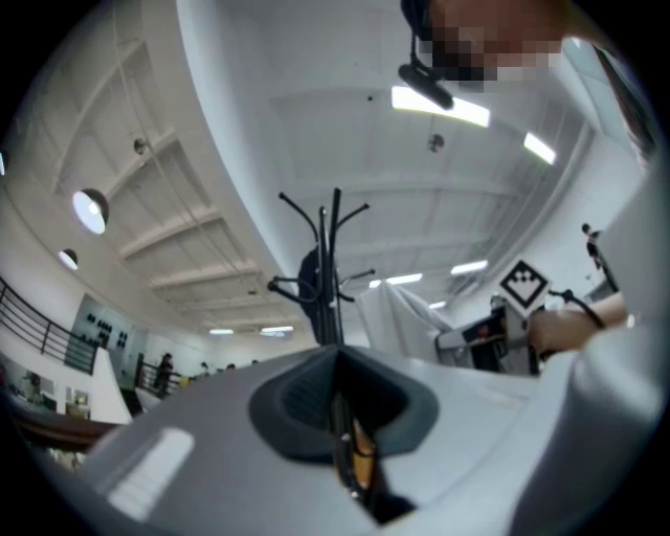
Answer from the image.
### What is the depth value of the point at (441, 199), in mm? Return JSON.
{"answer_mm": 2068}

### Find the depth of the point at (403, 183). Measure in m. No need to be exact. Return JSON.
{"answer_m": 1.84}

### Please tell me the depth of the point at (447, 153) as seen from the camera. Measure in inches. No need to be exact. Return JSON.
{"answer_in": 60}

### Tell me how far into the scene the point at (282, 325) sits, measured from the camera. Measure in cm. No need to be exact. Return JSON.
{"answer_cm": 368}

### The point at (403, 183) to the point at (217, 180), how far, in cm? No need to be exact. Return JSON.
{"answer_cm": 203}

